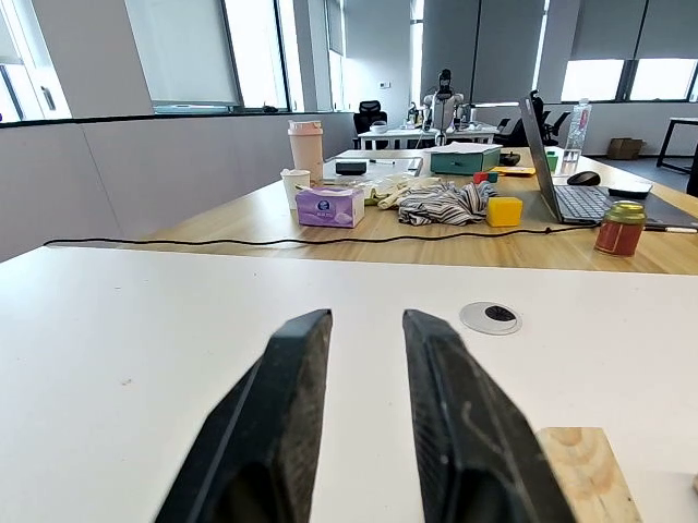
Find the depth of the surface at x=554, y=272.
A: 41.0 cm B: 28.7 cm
A: 41.0 cm
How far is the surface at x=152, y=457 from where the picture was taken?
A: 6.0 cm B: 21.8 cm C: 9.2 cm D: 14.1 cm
B: 21.8 cm
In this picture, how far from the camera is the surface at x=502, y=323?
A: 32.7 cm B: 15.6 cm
A: 32.7 cm
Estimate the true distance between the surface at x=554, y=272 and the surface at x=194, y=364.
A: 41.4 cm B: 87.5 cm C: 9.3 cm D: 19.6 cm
A: 41.4 cm
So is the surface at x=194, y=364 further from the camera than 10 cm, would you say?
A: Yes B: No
A: Yes
